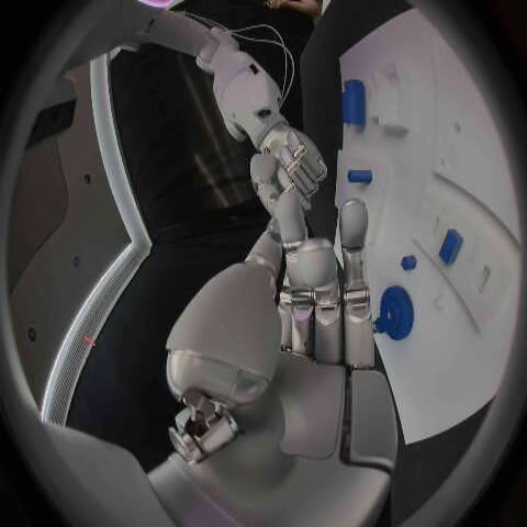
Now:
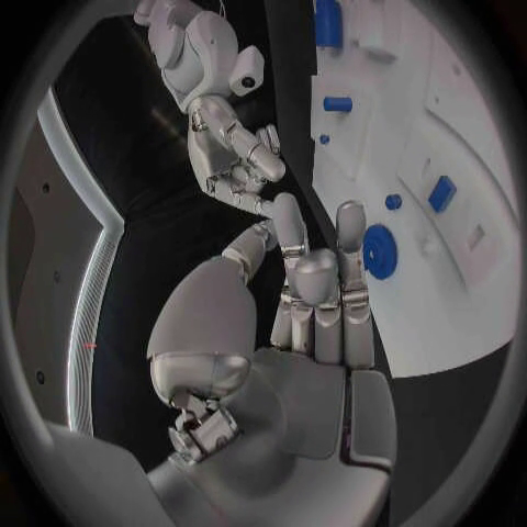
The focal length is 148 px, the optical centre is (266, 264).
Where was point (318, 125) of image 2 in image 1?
[342, 195]
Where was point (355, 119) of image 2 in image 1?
[374, 189]
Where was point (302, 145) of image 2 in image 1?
[329, 213]
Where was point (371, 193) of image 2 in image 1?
[389, 256]
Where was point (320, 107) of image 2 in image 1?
[344, 178]
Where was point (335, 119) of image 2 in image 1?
[357, 189]
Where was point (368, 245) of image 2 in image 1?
[386, 306]
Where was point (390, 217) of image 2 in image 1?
[406, 278]
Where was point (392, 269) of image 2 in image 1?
[409, 329]
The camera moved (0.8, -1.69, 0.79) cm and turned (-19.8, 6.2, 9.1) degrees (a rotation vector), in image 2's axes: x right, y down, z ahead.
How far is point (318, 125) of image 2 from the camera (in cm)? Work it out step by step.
Same point in image 1: (342, 195)
Lens distortion: too large to triangulate
Depth by eye: about 22.7 cm
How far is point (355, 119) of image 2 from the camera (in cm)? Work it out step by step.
Same point in image 1: (374, 189)
Lens distortion: too large to triangulate
Depth by eye: about 13.5 cm
